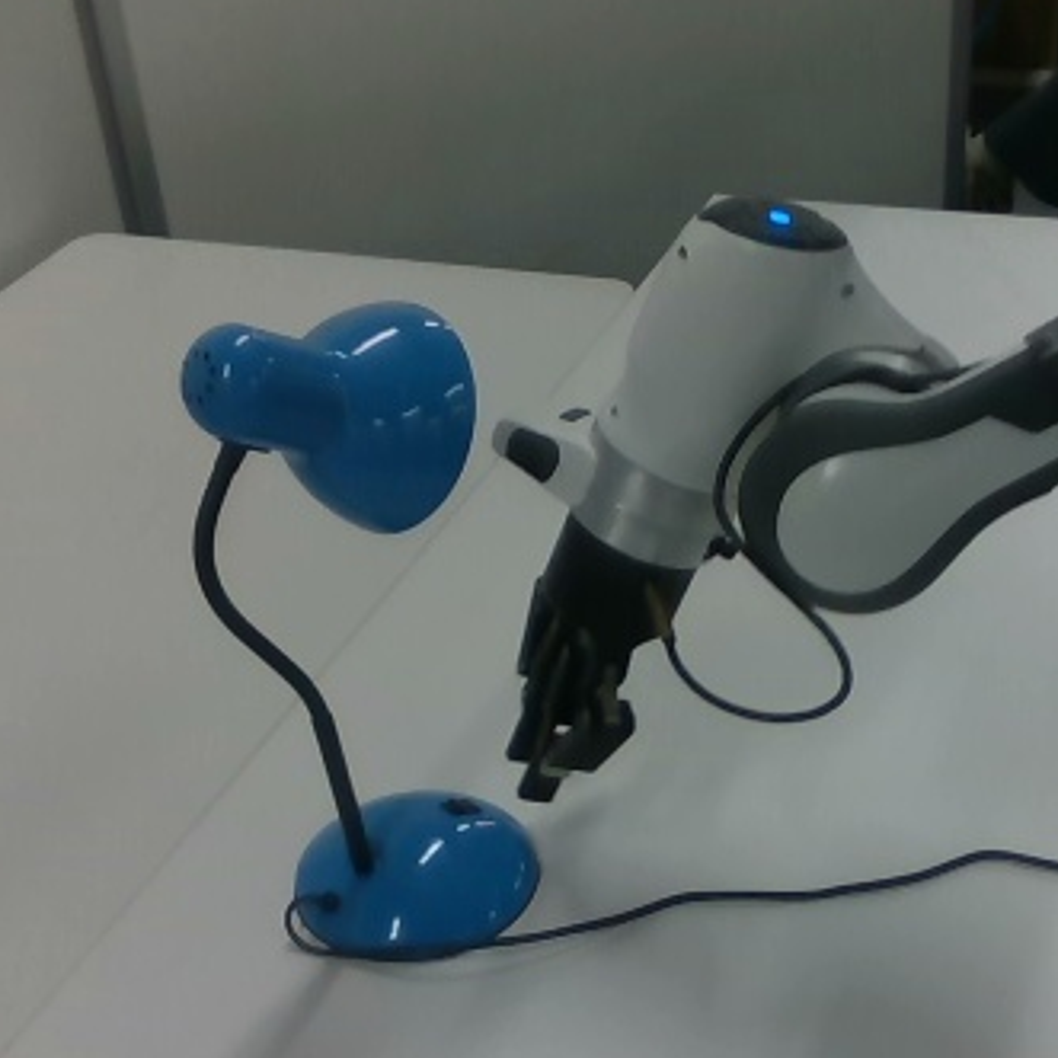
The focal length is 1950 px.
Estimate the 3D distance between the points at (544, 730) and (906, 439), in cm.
30.7
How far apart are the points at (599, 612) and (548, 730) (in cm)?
8.9
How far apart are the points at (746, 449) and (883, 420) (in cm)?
12.3
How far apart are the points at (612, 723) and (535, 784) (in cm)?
8.6
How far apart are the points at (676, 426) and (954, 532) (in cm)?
15.9
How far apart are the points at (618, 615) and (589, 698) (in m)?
0.062
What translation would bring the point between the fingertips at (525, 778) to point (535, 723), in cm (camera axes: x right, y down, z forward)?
0.6, -3.1, -0.6
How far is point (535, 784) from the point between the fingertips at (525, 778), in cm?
3.4
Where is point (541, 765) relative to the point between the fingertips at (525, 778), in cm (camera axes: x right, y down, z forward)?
1.0, -0.8, -3.8
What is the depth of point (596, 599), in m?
1.007
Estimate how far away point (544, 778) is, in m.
1.087
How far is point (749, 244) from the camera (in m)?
0.897
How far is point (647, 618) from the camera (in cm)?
101.7
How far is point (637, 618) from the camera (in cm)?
101.4
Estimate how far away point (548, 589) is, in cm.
102.8
